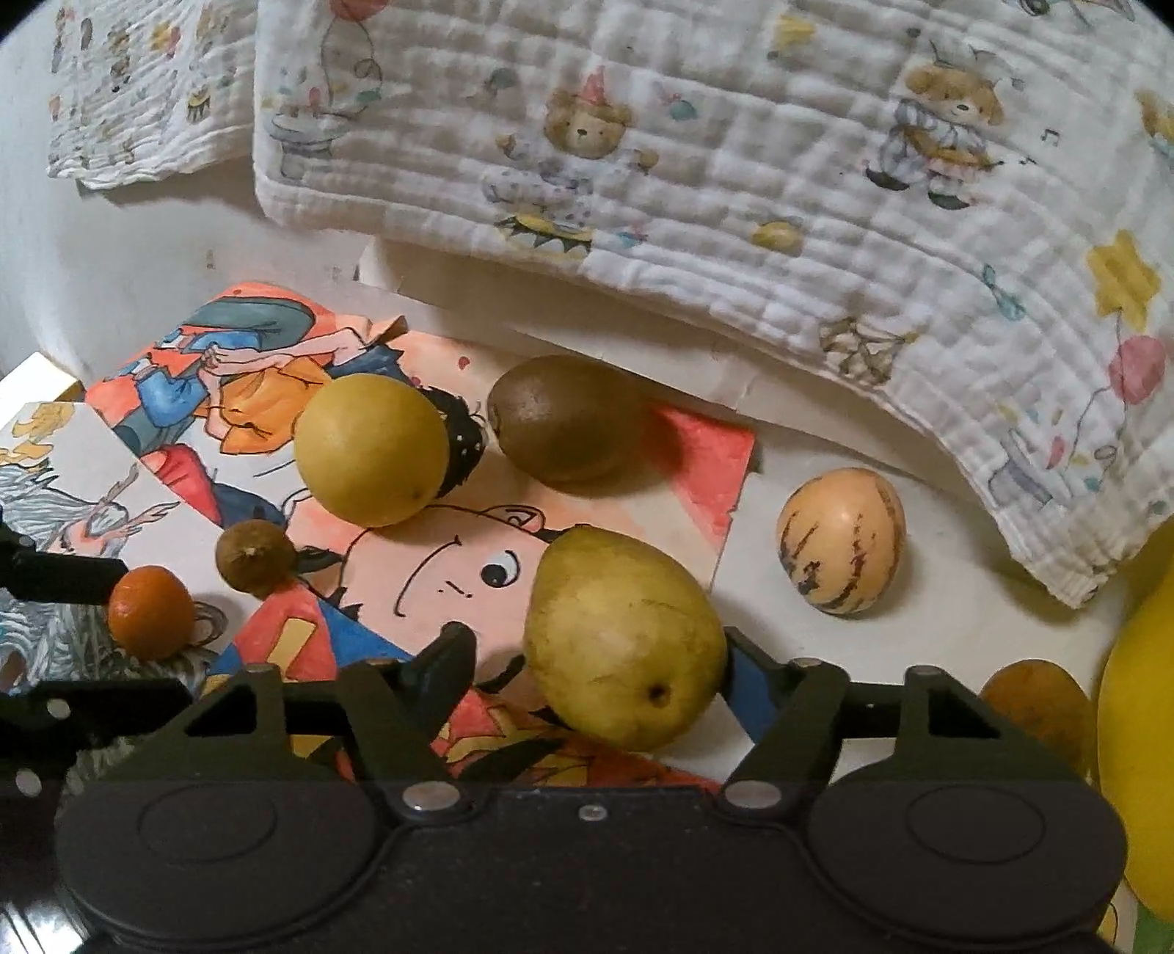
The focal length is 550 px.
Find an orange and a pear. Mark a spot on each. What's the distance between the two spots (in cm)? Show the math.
Orange: at (151, 613), depth ≈ 13.4 cm
Pear: at (624, 635), depth ≈ 12.7 cm
Gap across the image ≈ 15.2 cm
Depth gap = 13.4 - 12.7 = 0.7 cm
Straight-line distance = sqrt(gap across the image^2 + depth gap^2) = sqrt(15.2^2 + 0.7^2) = 15.2 cm
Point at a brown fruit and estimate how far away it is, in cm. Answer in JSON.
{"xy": [1043, 709], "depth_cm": 12.5}
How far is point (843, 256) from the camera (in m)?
0.160
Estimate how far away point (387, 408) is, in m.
0.179
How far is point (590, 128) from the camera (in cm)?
16.0
